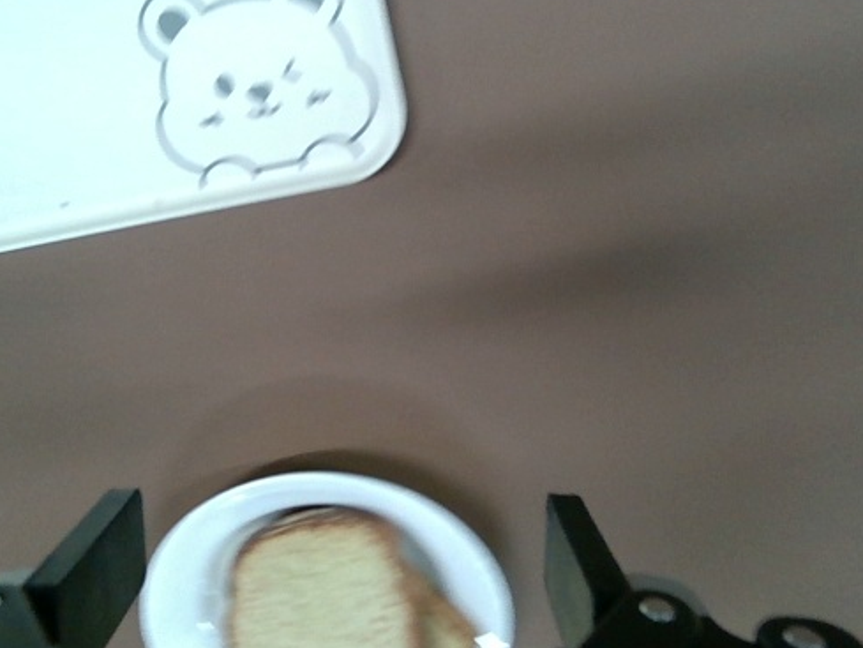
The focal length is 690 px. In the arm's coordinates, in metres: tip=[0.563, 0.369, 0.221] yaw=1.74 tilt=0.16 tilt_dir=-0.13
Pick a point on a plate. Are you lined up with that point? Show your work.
Plate: pixel (186, 585)
Going straight down, the gripper lands at: (391, 260)
Error right in the picture ≈ -0.128 m
Error up in the picture ≈ -0.197 m
Picture right, in the arm's axes = (cos(yaw), sin(yaw)) = (cos(1.74), sin(1.74)) = (-0.168, 0.986)
Picture up, in the arm's axes = (-sin(yaw), cos(yaw)) = (-0.986, -0.168)
Move = error right * picture right + error up * picture up = -0.128 * (-0.168, 0.986) + (-0.197) * (-0.986, -0.168) = (0.216, -0.093) m
Goal = tip + move = (0.563, 0.369) + (0.216, -0.093) = (0.779, 0.276) m
Distance to move = sqrt(0.216^2 + (-0.093)^2) = 0.235 m
Lined up (within 0.02 m)? 0.235 >= 0.02, so no
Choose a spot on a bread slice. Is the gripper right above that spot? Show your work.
Bread slice: pixel (323, 590)
Going straight down, the gripper lands at: (391, 260)
Error right in the picture ≈ -0.040 m
Error up in the picture ≈ -0.182 m
Picture right, in the arm's axes = (cos(yaw), sin(yaw)) = (cos(1.74), sin(1.74)) = (-0.168, 0.986)
Picture up, in the arm's axes = (-sin(yaw), cos(yaw)) = (-0.986, -0.168)
Move = error right * picture right + error up * picture up = -0.040 * (-0.168, 0.986) + (-0.182) * (-0.986, -0.168) = (0.186, -0.009) m
Goal = tip + move = (0.563, 0.369) + (0.186, -0.009) = (0.749, 0.360) m
Distance to move = sqrt(0.186^2 + (-0.009)^2) = 0.186 m
Lined up (within 0.02 m)? 0.186 >= 0.02, so no
